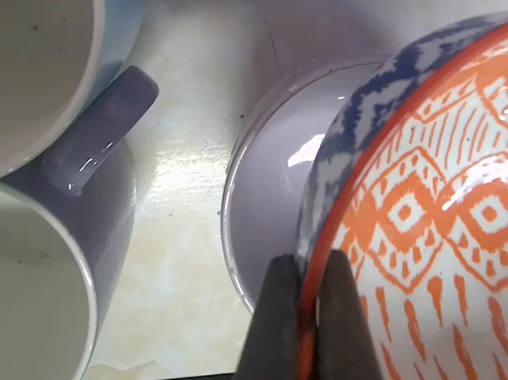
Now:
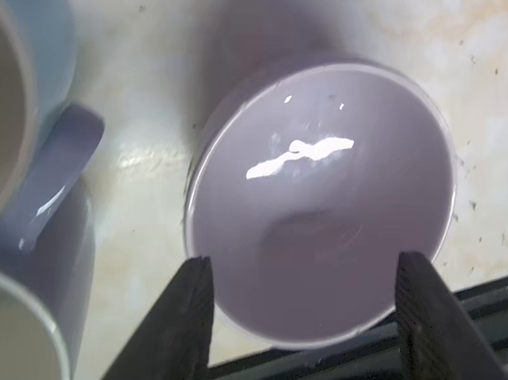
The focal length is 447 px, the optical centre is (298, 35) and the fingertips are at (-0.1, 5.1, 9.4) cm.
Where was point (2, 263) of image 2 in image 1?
[51, 202]
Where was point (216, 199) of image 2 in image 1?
[256, 187]
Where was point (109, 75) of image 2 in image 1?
[167, 54]
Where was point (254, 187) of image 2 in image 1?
[293, 175]
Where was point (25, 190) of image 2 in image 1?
[77, 134]
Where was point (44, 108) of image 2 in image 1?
[105, 57]
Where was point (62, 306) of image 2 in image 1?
[96, 266]
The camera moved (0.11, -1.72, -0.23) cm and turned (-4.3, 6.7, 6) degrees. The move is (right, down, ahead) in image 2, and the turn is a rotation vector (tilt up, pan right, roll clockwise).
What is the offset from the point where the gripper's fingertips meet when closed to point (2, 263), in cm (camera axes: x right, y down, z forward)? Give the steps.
Same point in image 1: (51, 202)
Lens distortion: small
With the camera's turn undone = (51, 202) rotated by (4.3, -6.7, -6) degrees = (5, 204)
Shift in y = 204 - 263 = -59 px
Pixels from centre = 204 - 35 = 169 px
Depth = (focal length · move down - pixels from centre · move ahead) / shift = (447 · (-1.72) - 169 · (-0.23)) / (-59) = (-768.84 - (-38.87)) / (-59) = -729.97 / (-59) = 12.4 cm
Right of the camera ≈ -8.2 cm
Down from the camera ≈ 6.0 cm
Offset = (right, down, depth) - fingertips = (-8.2, 6.0, 12.4) - (-0.1, 5.1, 9.4) = (-8.1, 0.9, 3.0) cm
If I closed now, would that point be between the fingertips? no
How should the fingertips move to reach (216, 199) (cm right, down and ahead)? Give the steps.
Same point in image 1: (256, 187)
Lens distortion: small
With the camera's turn undone = (256, 187) rotated by (4.3, -6.7, -6) degrees = (219, 159)
Shift in y = 159 - 199 = -40 px
Pixels from centre = 159 - 35 = 124 px
Depth = (focal length · move down - pixels from centre · move ahead) / shift = (447 · (-1.72) - 124 · (-0.23)) / (-40) = (-768.84 - (-28.52)) / (-40) = -740.32 / (-40) = 18.5 cm
Right of the camera ≈ -3.4 cm
Down from the camera ≈ 6.4 cm
Offset = (right, down, depth) - fingertips = (-3.4, 6.4, 18.5) - (-0.1, 5.1, 9.4) = (-3.3, 1.3, 9.1) cm
If I closed now, would that point be between the fingertips? no
